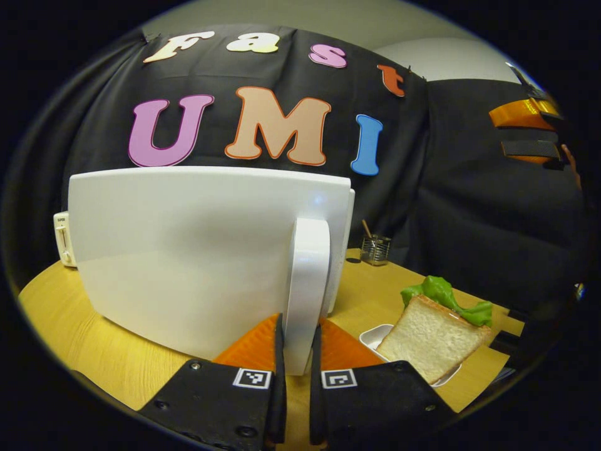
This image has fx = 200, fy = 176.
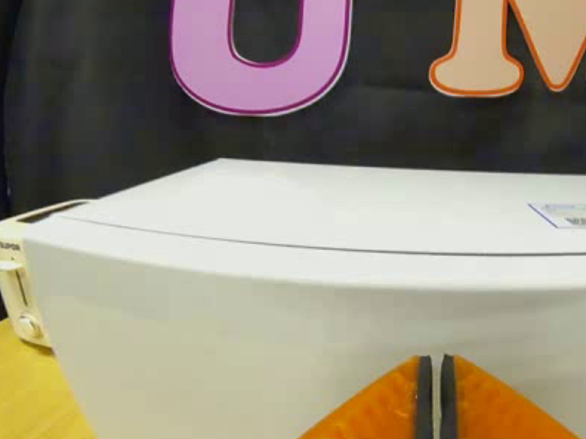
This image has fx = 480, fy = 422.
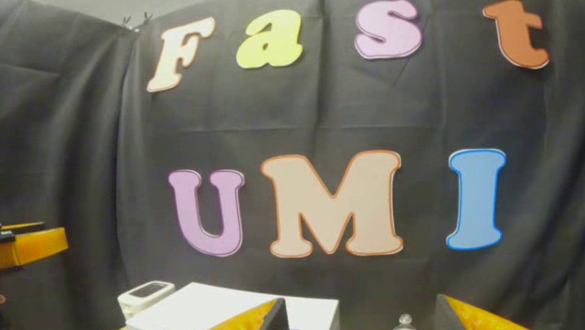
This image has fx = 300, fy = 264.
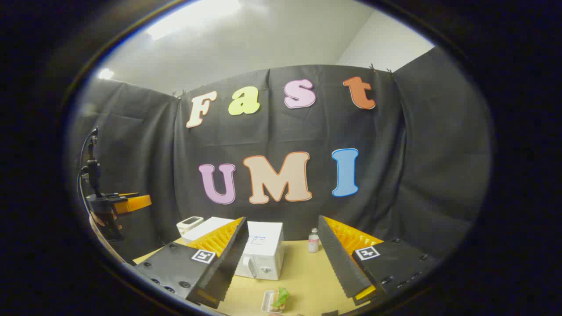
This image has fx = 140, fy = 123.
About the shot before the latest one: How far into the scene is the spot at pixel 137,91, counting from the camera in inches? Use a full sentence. Measured from the camera, the spot at pixel 137,91 is 39.3 in away.
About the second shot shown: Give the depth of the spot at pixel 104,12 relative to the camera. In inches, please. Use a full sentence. From the lens, the spot at pixel 104,12 is about 24.3 in away.
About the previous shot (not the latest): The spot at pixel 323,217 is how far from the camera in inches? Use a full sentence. As far as I can tell, the spot at pixel 323,217 is 29.8 in from the camera.
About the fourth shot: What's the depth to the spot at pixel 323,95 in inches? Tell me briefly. The depth of the spot at pixel 323,95 is 28.7 in.
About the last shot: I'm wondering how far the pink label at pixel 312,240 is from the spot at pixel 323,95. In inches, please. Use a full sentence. The spot at pixel 323,95 and the pink label at pixel 312,240 sit about 36.5 in from each other.
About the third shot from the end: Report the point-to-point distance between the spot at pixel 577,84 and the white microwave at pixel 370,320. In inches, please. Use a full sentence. The actual distance between the spot at pixel 577,84 and the white microwave at pixel 370,320 is close to 18.7 in.
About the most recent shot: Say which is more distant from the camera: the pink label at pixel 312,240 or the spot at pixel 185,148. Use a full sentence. When the pink label at pixel 312,240 and the spot at pixel 185,148 are compared by camera distance, the farther is the spot at pixel 185,148.
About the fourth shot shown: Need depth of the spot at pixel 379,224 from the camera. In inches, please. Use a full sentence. The range from the camera to the spot at pixel 379,224 is 28.1 in.
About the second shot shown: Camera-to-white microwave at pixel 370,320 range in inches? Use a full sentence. Looking through the camera, the white microwave at pixel 370,320 is about 6.7 in away.
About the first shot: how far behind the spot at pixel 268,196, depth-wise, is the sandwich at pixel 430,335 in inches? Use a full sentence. From the viewpoint, the sandwich at pixel 430,335 is farther than the spot at pixel 268,196 by approximately 1.6 in.
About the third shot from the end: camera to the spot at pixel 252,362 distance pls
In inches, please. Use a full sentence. The camera is separated from the spot at pixel 252,362 by 7.4 in.
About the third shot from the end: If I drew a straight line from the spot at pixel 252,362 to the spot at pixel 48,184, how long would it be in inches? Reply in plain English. Straight-line distance, the spot at pixel 252,362 to the spot at pixel 48,184: 24.8 in.
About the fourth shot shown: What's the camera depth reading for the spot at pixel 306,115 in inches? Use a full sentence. The spot at pixel 306,115 lies at roughly 29.4 in from the camera.
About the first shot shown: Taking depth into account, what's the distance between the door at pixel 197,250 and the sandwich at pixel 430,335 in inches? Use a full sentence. The segment joining the door at pixel 197,250 and the sandwich at pixel 430,335 has a length of 9.6 in.
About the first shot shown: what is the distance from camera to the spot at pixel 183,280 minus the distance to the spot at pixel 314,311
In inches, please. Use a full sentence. Along the viewing axis, the spot at pixel 183,280 lies beyond the spot at pixel 314,311 by 0.8 in.
